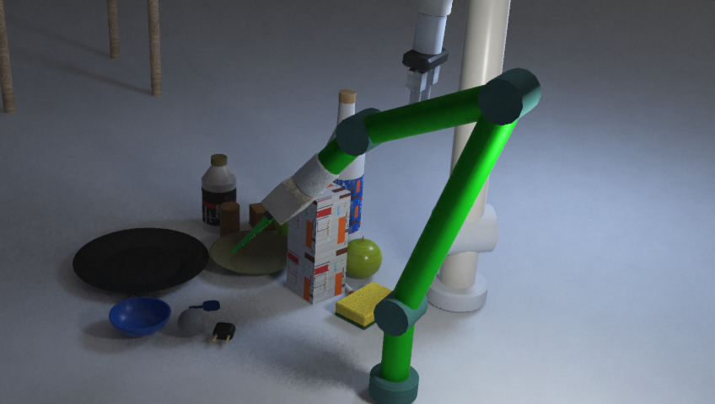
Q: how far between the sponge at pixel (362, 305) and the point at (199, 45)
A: Approximately 5 feet
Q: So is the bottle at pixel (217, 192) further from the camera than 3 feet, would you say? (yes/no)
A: Yes
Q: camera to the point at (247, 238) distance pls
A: Approximately 4 feet
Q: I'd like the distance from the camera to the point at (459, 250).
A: Approximately 4 feet
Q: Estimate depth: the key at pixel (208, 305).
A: Approximately 5 feet
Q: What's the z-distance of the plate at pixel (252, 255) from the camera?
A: Approximately 5 feet
